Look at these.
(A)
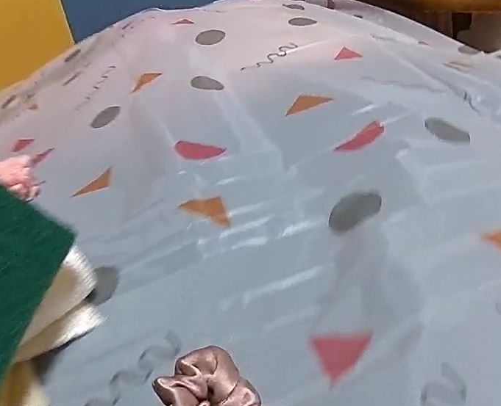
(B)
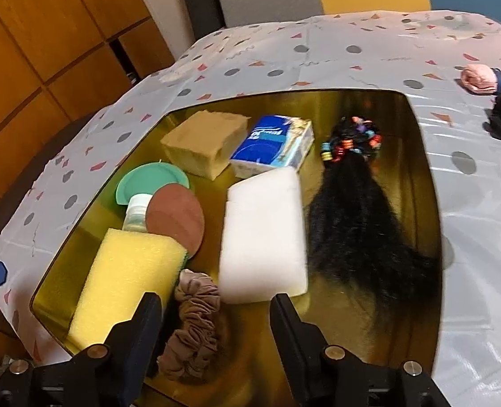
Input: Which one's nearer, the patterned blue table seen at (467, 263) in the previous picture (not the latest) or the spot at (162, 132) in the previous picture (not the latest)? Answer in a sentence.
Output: Between the patterned blue table seen at (467, 263) in the previous picture (not the latest) and the spot at (162, 132) in the previous picture (not the latest), the lens is nearest to the patterned blue table seen at (467, 263) in the previous picture (not the latest).
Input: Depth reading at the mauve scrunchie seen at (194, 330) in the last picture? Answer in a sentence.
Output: The distance from the camera to the mauve scrunchie seen at (194, 330) in the last picture is 14.2 centimetres.
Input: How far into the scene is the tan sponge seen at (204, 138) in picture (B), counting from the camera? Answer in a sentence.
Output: In camera coordinates, the tan sponge seen at (204, 138) in picture (B) has a depth of 24.8 centimetres.
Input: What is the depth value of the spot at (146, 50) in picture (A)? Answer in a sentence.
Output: The photo places the spot at (146, 50) in picture (A) at a depth of 45.4 centimetres.
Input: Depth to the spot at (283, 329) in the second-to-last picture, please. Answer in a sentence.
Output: The spot at (283, 329) in the second-to-last picture lies at roughly 17.6 centimetres from the camera.
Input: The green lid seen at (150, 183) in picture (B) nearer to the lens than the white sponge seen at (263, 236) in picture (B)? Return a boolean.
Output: false
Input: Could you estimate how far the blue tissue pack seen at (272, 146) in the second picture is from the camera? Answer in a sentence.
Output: Measured from the camera, the blue tissue pack seen at (272, 146) in the second picture is 23.0 centimetres away.
